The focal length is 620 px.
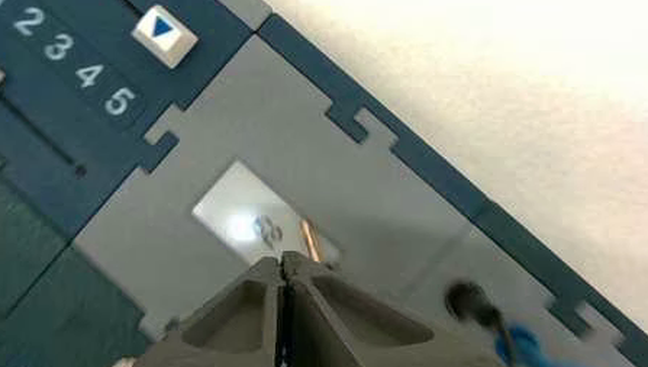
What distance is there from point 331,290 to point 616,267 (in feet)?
0.777

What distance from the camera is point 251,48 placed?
8.45 inches

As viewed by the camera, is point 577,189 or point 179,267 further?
point 577,189

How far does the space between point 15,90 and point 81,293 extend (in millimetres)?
77

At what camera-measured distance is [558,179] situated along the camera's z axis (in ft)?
1.012

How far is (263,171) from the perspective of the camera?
0.708 feet

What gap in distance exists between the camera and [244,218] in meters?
0.216

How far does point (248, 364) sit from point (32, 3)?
0.599ft

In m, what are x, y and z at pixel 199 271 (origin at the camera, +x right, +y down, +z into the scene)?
(-0.044, 0.031, 0.215)

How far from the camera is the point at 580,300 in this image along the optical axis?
219 millimetres

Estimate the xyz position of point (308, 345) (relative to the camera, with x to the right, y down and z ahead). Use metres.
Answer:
(-0.003, 0.030, 0.117)

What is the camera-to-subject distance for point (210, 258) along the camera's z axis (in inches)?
8.47

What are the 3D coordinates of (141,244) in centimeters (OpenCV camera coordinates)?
(-6.5, 2.2, 21.4)

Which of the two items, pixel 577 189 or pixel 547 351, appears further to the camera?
pixel 577 189

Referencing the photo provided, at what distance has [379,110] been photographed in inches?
8.59

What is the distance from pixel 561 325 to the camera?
21.9cm

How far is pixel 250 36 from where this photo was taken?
0.215 metres

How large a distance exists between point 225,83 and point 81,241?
76 mm

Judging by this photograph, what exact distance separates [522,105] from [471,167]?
38mm

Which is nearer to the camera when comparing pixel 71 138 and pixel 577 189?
pixel 71 138

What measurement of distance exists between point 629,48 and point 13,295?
0.963ft
